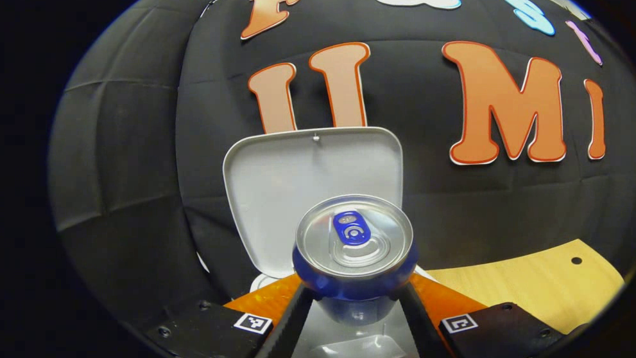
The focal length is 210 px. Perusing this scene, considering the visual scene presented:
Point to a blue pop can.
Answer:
(353, 247)

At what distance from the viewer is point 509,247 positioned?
40.0cm

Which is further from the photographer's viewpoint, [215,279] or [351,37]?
[215,279]

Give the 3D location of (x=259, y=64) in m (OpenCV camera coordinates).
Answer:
(-0.190, -0.378, 0.506)

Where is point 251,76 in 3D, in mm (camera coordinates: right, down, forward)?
(-211, -337, 520)

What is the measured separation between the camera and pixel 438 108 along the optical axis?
37.1cm

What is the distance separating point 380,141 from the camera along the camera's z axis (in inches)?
9.34

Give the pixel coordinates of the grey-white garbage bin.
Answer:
(353, 351)

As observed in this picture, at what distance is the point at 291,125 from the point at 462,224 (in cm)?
55.3

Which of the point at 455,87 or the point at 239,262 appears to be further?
the point at 239,262

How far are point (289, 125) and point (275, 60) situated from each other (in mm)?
226

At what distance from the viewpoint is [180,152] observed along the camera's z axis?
595mm

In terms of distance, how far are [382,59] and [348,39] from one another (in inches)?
4.62

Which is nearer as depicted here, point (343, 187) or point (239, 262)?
point (343, 187)

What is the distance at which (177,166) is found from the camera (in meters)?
0.601

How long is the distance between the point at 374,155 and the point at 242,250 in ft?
2.050

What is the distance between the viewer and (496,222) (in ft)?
1.300

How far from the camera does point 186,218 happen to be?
2.037 feet

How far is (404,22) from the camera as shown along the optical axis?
335 millimetres
